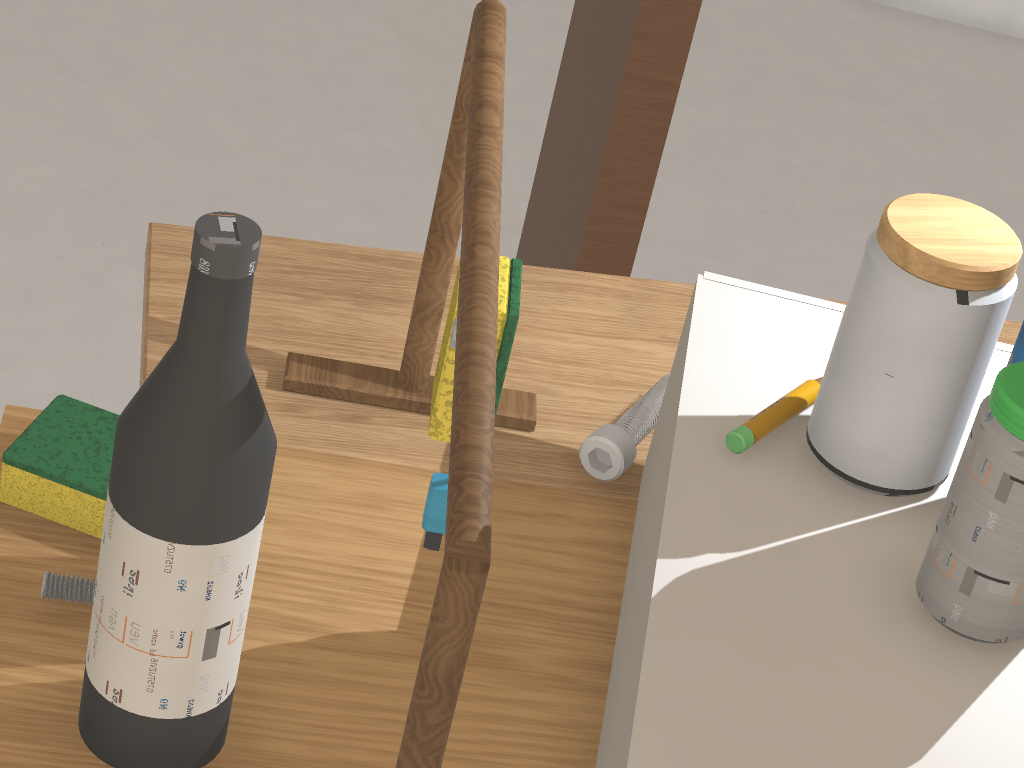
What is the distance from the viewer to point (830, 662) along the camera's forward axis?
118.4 cm

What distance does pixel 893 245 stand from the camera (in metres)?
1.242

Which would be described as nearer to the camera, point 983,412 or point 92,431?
point 983,412

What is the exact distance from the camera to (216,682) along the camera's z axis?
1.221m

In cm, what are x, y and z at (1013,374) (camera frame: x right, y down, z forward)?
(23.8, -0.5, 117.6)

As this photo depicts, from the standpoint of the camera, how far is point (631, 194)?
2780mm

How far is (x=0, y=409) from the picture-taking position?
114.09 inches

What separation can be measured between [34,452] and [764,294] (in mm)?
432

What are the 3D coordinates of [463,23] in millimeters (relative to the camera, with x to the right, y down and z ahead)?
(-78, -580, 3980)

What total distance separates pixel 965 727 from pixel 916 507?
0.564ft

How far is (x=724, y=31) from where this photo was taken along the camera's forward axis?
13.610 feet

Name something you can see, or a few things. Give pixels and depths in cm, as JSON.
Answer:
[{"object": "marker", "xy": [773, 416], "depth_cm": 133.0}, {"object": "jar", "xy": [914, 344], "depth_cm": 125.0}]

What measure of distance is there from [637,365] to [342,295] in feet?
0.662

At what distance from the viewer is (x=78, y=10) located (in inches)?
147.97

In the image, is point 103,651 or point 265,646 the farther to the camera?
point 265,646

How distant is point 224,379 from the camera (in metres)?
1.131

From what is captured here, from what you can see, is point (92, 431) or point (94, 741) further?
point (92, 431)

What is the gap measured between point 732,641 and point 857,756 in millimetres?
87
